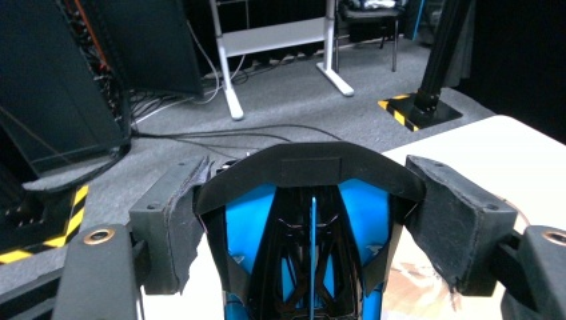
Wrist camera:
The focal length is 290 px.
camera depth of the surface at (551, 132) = 3.9 feet
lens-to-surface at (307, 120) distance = 5.7 feet
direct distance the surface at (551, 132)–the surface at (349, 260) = 5.1 feet
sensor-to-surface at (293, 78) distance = 7.1 feet
